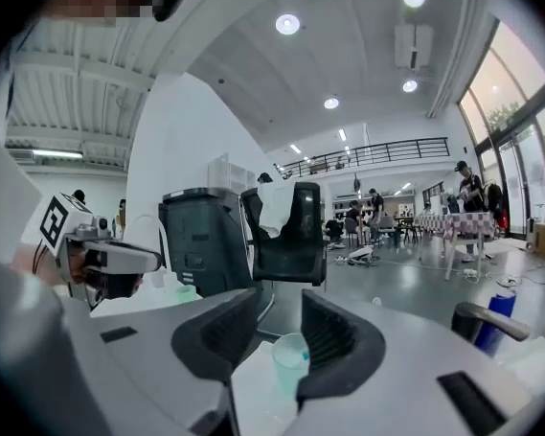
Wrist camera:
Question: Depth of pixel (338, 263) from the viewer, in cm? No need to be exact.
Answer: 232 cm.

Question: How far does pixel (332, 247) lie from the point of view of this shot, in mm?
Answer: 3640 mm.

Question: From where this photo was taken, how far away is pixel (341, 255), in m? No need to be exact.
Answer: 2.83 m.

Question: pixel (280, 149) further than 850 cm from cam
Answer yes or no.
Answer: No.

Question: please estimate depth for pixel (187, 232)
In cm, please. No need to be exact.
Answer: 93 cm.

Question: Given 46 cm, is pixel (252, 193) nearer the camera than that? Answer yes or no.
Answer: No.

